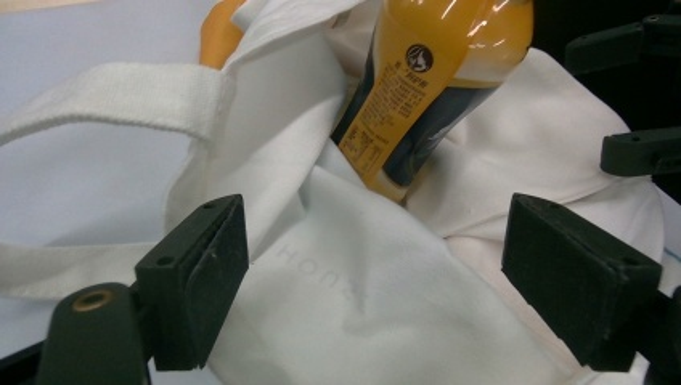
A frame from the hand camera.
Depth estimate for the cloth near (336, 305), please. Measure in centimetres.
About 15.0 centimeters
